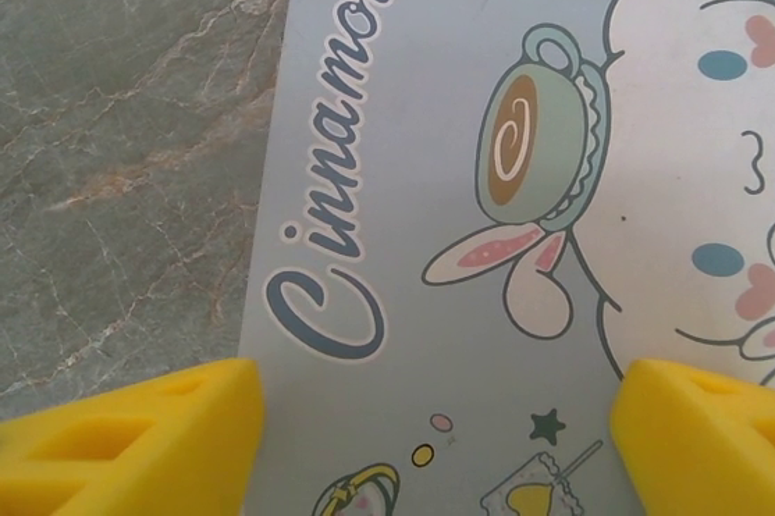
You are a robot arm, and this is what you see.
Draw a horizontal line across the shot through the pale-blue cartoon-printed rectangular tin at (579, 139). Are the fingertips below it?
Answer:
yes
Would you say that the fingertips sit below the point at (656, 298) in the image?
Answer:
yes
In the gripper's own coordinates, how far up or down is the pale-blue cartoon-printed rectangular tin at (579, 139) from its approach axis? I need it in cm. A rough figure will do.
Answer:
up by 4
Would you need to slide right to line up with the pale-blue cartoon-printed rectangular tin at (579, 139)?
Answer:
yes
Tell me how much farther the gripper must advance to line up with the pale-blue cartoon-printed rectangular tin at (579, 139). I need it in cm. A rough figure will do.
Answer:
2
